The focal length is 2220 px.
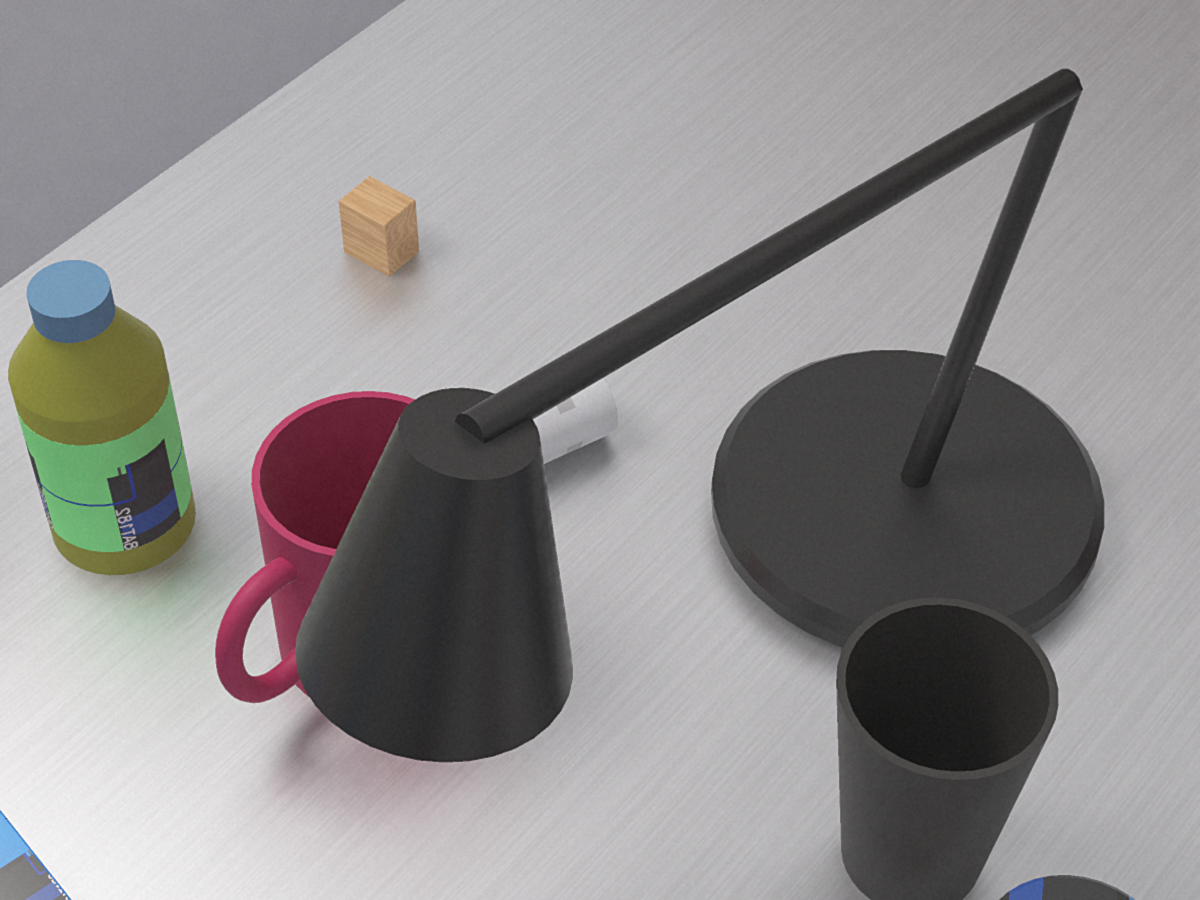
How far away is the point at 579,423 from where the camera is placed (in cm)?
91.0

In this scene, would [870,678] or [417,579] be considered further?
[870,678]

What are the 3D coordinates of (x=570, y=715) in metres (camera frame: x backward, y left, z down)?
(-0.844, 0.011, 0.101)

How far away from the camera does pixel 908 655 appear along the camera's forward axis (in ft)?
2.510

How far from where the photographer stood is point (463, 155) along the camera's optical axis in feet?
3.460

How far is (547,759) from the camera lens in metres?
0.831

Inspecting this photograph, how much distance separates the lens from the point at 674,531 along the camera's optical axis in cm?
90.4

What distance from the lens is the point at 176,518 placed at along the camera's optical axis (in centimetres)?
88.4

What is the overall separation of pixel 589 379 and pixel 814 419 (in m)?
0.290

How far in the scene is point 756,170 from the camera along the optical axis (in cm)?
104.9

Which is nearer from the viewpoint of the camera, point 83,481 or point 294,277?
point 83,481

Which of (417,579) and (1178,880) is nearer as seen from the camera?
(417,579)

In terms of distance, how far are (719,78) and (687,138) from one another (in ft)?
0.158

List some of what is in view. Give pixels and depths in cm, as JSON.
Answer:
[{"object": "block", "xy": [379, 226], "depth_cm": 97.8}]

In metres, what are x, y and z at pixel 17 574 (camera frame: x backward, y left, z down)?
(-0.886, 0.232, 0.050)

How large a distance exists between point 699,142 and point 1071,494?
27.4 centimetres

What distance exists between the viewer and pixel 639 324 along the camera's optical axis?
0.659 metres

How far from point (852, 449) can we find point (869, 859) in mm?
199
